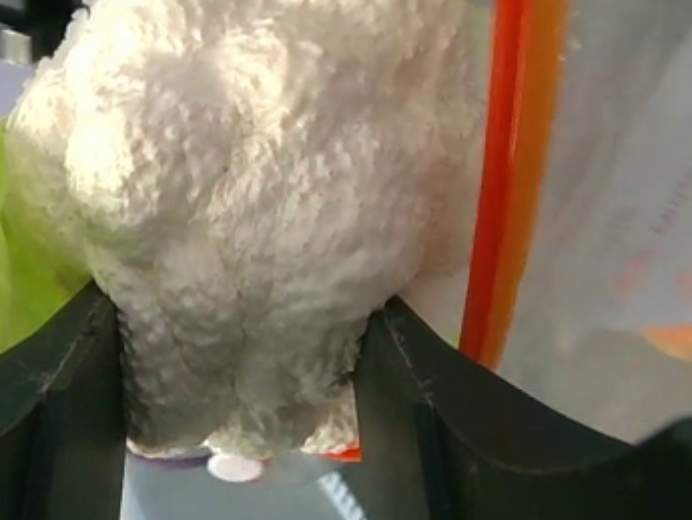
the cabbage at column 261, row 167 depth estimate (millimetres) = 109
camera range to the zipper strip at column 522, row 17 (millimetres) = 107
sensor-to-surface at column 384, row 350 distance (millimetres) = 109
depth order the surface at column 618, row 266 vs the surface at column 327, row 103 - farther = surface at column 618, row 266
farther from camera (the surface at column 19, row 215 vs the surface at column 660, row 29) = surface at column 660, row 29
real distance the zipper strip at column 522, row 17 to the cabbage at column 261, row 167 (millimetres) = 41
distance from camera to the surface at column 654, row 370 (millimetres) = 387
